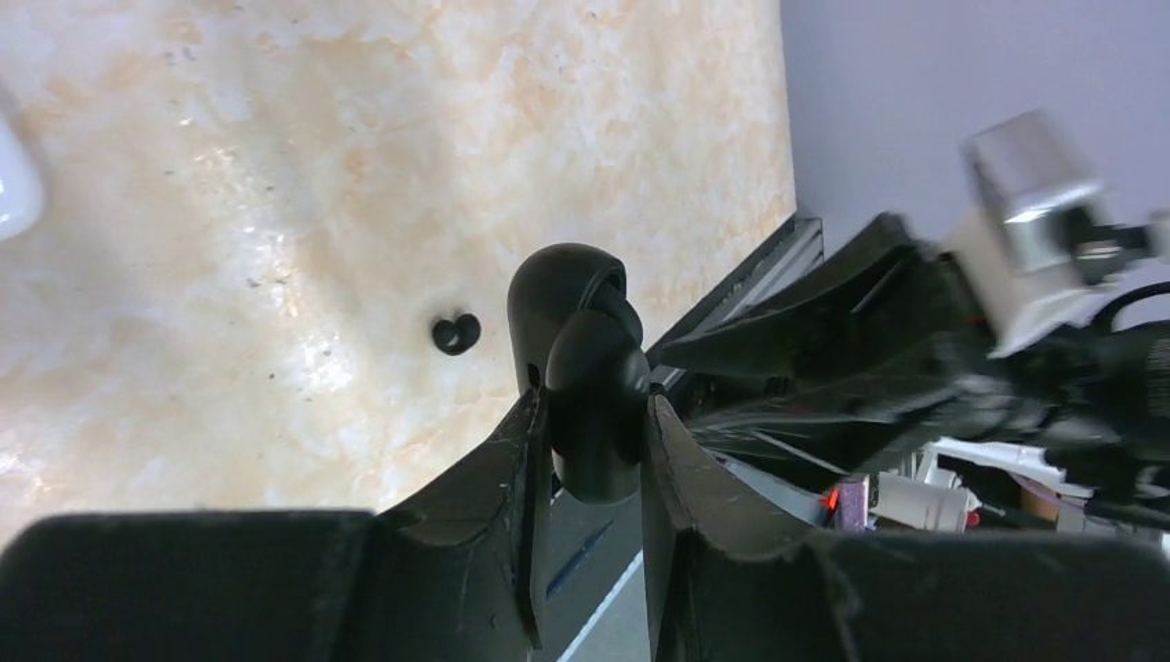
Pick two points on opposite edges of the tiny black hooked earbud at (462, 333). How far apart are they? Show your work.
Real size: about 2.7 cm
Edges: (433, 341), (481, 329)
Size in the image = sqrt((481 - 433)^2 + (341 - 329)^2) = 49 px
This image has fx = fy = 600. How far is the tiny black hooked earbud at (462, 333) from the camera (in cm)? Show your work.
Depth = focal length * real size / size in the image = 600 * 2.7 / 49 = 33.1 cm
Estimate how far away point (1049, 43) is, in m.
0.54
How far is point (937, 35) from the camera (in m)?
0.59
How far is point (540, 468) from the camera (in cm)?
11.0
